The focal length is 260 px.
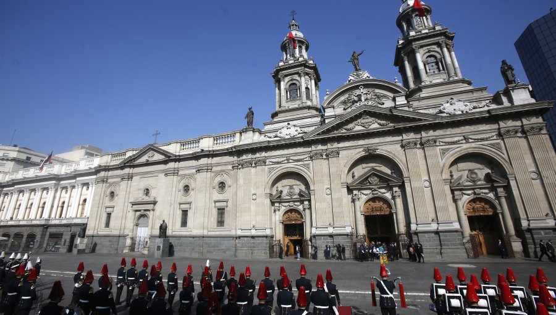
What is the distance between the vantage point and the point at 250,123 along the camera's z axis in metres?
29.7

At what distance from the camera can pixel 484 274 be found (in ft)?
24.6

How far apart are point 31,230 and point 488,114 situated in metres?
55.2

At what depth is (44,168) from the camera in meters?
40.2

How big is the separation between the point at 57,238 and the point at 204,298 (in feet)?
129

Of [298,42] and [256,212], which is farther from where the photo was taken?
[298,42]

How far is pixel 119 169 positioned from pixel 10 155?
37320mm

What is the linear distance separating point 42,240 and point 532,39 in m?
99.3

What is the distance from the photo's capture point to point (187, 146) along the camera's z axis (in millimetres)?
31594

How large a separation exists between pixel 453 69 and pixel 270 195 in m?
23.2

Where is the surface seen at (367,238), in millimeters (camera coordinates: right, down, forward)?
(8188, 7394, 23875)

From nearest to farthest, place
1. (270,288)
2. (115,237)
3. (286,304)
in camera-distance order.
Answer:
(286,304) < (270,288) < (115,237)

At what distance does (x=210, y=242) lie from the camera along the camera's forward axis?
26.3m

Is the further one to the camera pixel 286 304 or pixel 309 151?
pixel 309 151

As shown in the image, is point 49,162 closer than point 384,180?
No

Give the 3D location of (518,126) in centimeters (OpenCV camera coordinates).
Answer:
(1931, -250, 2089)

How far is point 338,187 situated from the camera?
23.9 m

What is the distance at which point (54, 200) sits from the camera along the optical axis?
123 feet

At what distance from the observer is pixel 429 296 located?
10086mm

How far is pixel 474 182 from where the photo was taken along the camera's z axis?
2153 centimetres

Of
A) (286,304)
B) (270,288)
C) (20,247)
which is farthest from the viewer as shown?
(20,247)

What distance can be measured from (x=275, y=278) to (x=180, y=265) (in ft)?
30.8

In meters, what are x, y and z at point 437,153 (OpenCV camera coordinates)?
(13.66, -0.34, 22.27)
